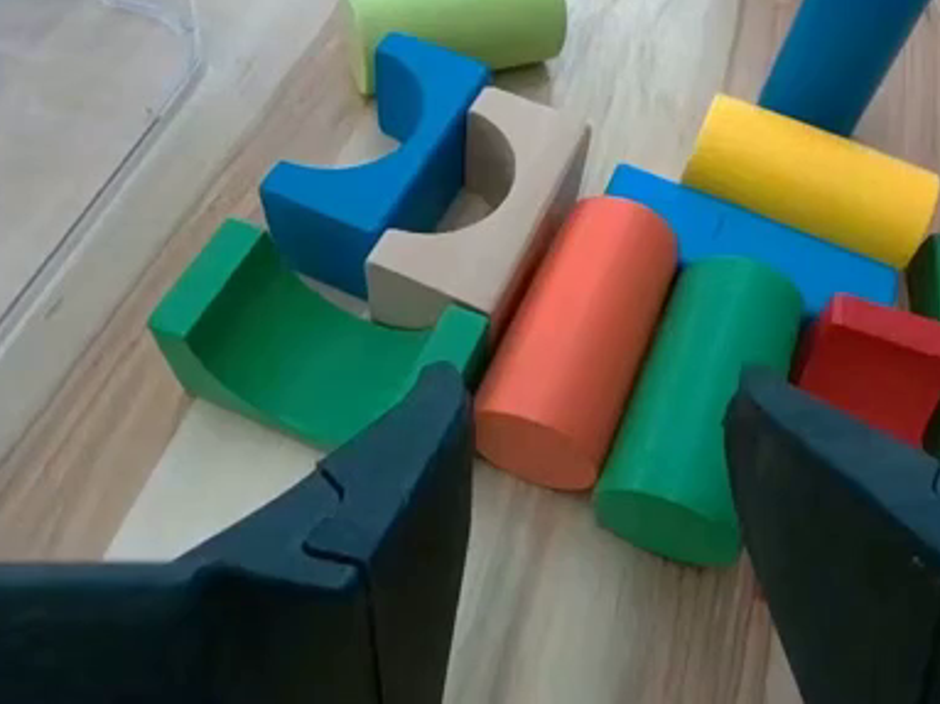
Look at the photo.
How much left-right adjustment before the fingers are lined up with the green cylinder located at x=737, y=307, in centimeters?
3.4 centimeters right

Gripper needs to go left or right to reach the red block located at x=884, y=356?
right

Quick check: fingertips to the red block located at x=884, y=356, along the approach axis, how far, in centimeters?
approximately 5.2 centimeters

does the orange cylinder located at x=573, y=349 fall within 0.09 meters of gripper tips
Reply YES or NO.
YES

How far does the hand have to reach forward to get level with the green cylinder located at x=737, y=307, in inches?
approximately 2.2 inches

